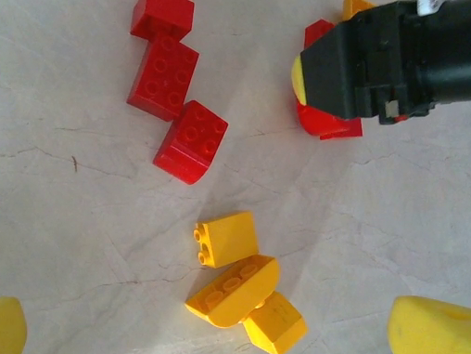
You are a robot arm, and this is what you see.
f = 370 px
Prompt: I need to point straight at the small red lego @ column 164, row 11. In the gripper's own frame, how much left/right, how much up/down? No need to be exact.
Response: To center the small red lego @ column 164, row 11 on the tool axis, the gripper moves 2cm left and 7cm up.

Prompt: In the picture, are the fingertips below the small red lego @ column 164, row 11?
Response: Yes.

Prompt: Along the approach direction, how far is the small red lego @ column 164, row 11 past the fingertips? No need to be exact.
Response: In the pointing direction, the distance still to close between the jaws and the small red lego @ column 164, row 11 is 18cm.

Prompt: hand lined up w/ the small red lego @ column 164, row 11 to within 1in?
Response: No.

